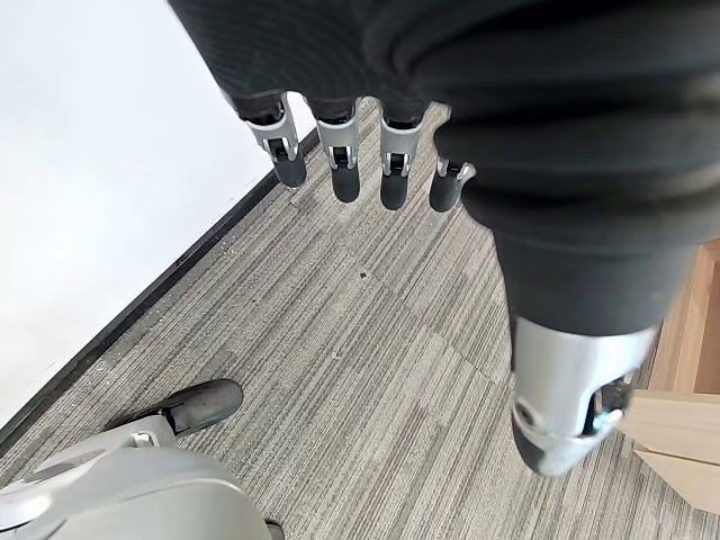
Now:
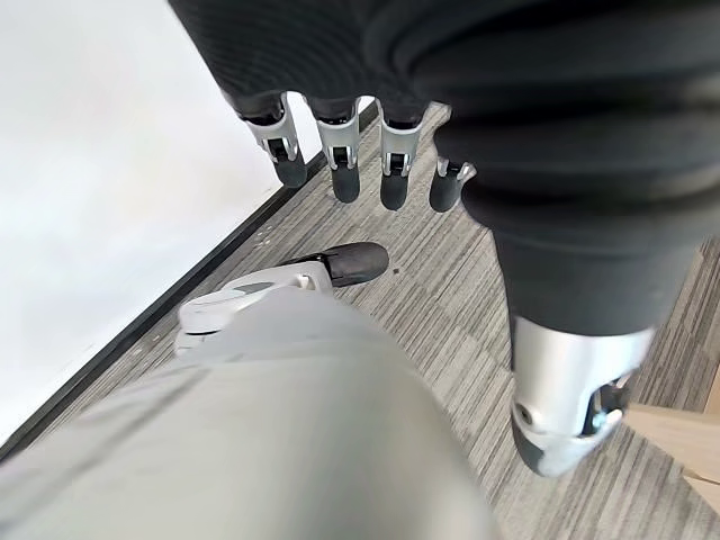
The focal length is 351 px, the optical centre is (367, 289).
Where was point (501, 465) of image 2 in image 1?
[472, 453]
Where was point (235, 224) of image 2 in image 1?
[199, 234]
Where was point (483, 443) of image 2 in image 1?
[454, 434]
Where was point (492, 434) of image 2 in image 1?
[462, 425]
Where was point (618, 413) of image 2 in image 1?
on the gripper
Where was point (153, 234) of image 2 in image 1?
[114, 247]
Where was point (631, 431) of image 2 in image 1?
hidden
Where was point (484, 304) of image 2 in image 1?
[447, 302]
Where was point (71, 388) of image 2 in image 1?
[28, 413]
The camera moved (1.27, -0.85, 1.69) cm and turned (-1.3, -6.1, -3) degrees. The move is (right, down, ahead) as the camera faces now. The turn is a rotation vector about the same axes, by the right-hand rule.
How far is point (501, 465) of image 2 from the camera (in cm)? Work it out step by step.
Same point in image 1: (472, 453)
Lens distortion: small
Corrected for the turn = (472, 453) rotated by (1.3, 6.1, 3) degrees = (504, 456)
Disparity in y = 456 - 465 = -9 px, too small to triangulate
Depth by eye ~ 70.9 cm
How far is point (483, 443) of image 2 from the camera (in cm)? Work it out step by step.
Same point in image 1: (454, 434)
Lens distortion: small
Corrected for the turn = (454, 434) rotated by (1.3, 6.1, 3) degrees = (486, 435)
Disparity in y = 435 - 443 = -8 px, too small to triangulate
Depth by eye ~ 70.3 cm
